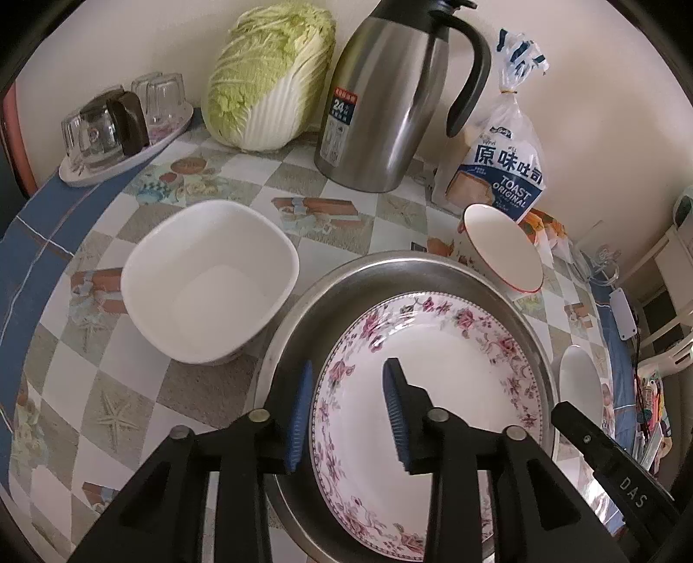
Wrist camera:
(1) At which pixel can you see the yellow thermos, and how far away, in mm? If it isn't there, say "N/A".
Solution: N/A
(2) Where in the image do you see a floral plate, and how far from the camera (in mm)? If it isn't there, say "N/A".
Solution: (x=438, y=368), 181 mm
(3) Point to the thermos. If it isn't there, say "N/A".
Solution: (x=386, y=100)
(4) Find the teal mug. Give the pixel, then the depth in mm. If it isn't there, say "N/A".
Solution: N/A
